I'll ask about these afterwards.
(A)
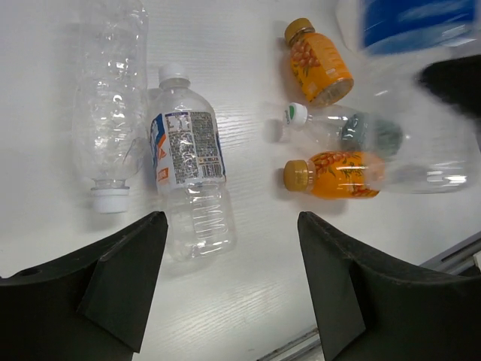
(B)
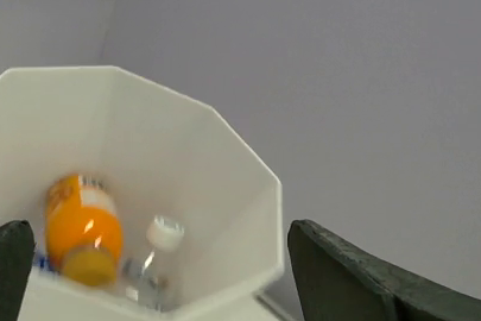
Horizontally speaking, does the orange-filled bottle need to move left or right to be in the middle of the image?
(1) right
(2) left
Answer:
1
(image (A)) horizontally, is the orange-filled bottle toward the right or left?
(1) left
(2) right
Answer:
2
